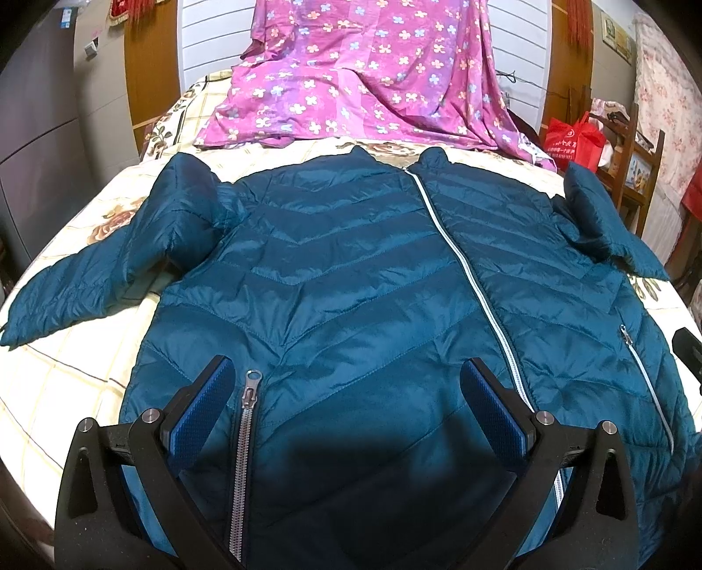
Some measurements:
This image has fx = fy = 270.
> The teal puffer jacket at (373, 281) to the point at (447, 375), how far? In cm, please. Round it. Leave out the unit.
9
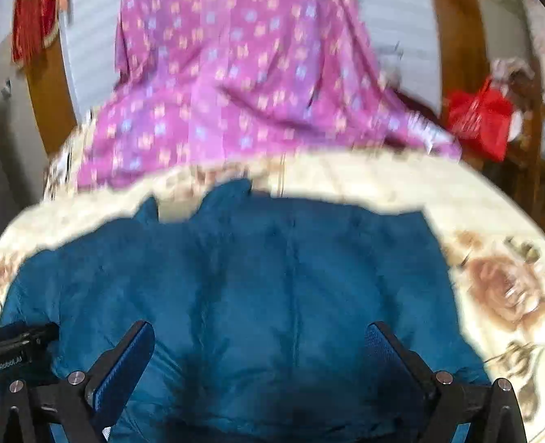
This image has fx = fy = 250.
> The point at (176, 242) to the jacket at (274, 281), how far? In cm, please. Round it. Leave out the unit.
9
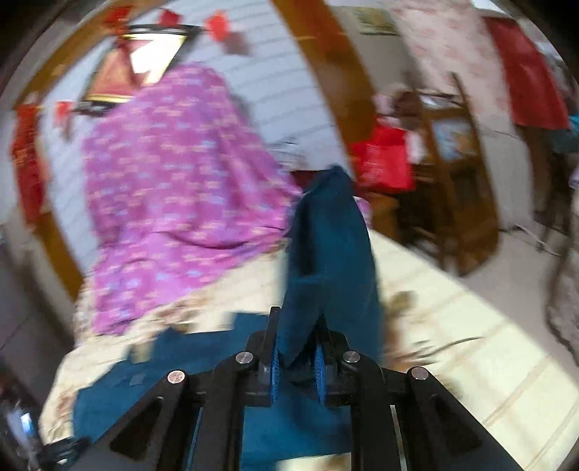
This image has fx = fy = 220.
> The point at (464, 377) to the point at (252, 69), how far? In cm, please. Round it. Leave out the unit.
138
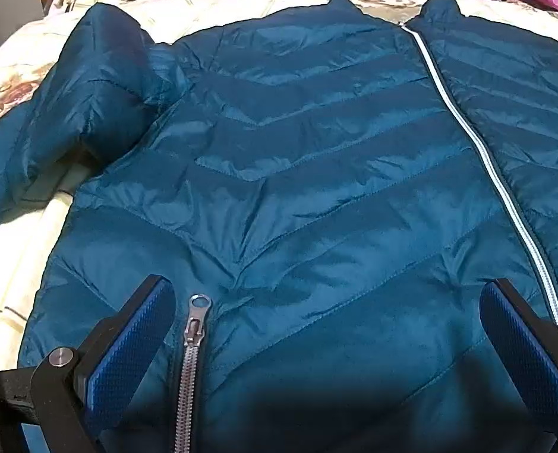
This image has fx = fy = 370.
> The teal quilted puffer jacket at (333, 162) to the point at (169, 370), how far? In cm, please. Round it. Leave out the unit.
15
